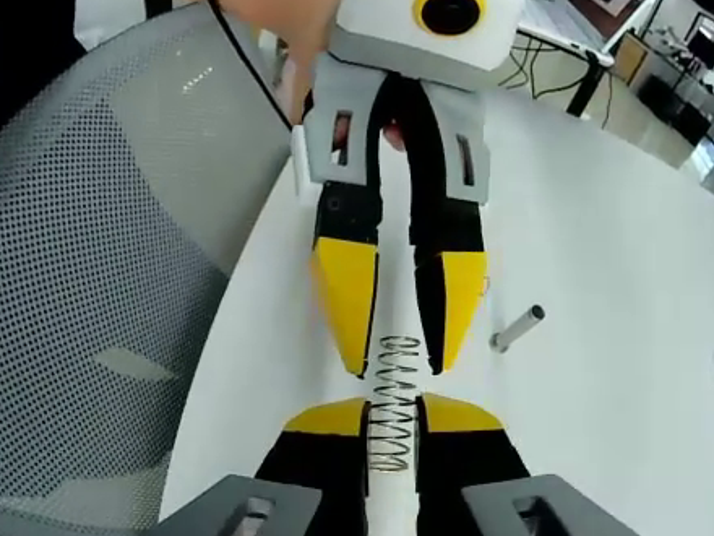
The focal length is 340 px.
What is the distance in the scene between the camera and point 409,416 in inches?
4.49

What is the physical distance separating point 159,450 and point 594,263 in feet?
1.44

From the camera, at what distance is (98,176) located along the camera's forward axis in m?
0.16

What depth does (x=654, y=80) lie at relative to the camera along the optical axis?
268.7 cm

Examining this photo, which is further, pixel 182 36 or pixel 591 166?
pixel 591 166

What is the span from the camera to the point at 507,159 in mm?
377

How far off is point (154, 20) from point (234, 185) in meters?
0.16

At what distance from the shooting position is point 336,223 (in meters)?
0.12

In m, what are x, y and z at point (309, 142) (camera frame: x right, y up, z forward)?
(-0.019, 0.048, 0.125)

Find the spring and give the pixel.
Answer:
(395, 402)

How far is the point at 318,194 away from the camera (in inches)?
4.97

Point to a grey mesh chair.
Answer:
[59,304]

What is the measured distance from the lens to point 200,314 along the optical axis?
25.2 centimetres

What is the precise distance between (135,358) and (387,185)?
0.859 ft

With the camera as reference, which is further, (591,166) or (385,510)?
(591,166)

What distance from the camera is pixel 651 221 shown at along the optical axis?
37.1cm

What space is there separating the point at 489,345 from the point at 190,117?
0.29 metres

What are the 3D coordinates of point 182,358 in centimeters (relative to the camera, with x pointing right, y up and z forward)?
(-13.4, -7.0, 23.3)
